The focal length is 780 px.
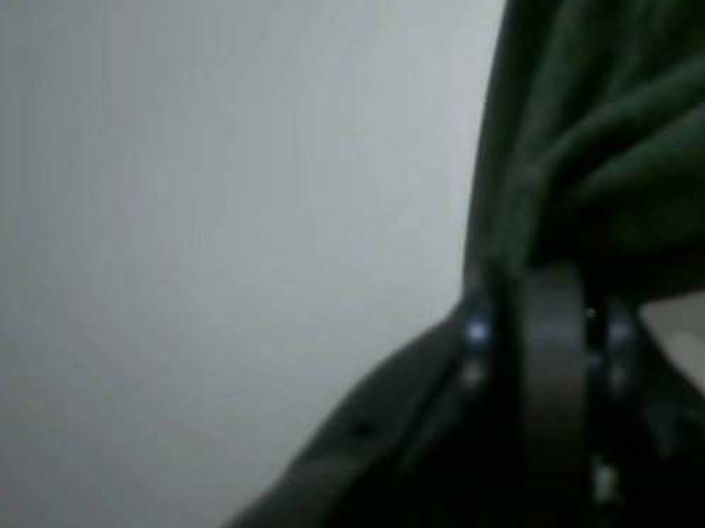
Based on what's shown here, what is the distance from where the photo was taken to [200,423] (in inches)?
6.73

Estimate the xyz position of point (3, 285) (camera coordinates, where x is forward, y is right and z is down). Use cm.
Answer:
(21.1, -8.1, 0.6)

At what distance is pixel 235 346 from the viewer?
165 mm

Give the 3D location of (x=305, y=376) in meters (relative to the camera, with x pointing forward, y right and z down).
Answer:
(0.154, -0.008, 0.022)

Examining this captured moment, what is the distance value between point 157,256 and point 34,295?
4.2 cm

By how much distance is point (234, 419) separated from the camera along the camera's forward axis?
0.543ft

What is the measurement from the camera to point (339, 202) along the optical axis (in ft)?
0.49

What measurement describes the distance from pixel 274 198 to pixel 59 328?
0.07 meters

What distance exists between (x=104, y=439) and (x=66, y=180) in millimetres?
59

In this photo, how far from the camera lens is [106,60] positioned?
19.0 cm

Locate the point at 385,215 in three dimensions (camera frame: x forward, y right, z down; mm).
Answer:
(144, 7, -9)

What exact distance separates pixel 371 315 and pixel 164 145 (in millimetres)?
62

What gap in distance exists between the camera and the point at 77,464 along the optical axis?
0.633ft

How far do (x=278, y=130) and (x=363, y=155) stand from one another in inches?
0.81

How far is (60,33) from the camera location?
20.0cm

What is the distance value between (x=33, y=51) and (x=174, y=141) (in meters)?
0.05

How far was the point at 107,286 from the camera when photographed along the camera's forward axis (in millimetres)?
188

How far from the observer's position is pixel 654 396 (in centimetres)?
8.3
